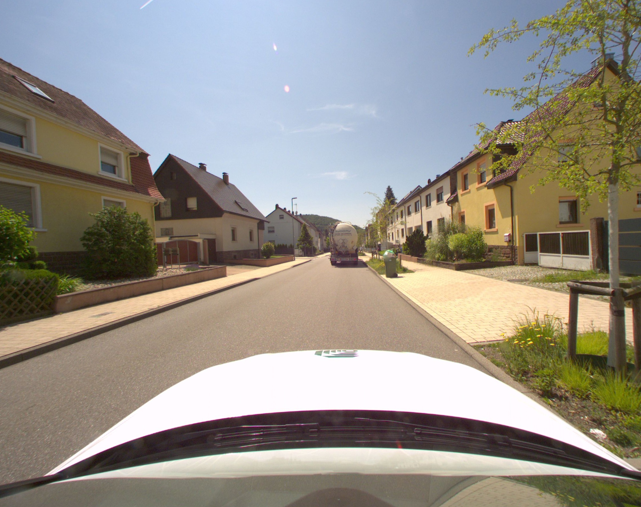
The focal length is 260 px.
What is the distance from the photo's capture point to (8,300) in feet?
18.7

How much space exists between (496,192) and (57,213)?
67.7 feet

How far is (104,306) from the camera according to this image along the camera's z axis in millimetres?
7370

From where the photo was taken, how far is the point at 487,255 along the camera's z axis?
1575 cm

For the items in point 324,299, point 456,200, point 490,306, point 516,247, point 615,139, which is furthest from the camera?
point 456,200

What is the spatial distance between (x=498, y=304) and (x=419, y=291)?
2771 mm

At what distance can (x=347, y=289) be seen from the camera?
32.9 ft

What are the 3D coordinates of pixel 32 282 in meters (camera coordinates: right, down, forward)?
(-6.29, 0.62, 6.09)

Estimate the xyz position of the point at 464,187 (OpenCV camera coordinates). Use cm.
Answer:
(1055, -475, 1867)

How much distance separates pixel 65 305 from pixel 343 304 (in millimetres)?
6852

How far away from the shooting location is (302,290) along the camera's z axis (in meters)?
10.0

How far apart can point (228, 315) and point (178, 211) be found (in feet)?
67.6

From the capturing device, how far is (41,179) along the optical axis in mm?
9974

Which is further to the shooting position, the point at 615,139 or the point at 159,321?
the point at 159,321

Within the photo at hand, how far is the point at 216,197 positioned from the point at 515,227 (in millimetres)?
23129

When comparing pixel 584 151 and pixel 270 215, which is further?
pixel 270 215

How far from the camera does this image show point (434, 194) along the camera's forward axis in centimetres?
2461

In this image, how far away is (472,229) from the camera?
1752 centimetres

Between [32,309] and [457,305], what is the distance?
9.69m

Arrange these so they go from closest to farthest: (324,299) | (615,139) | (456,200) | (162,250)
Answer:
(615,139), (324,299), (162,250), (456,200)

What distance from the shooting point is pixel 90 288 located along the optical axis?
849 centimetres

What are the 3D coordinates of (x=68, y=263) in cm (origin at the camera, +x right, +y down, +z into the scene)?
(-1000, 39, 1099)

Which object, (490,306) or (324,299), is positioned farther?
(324,299)
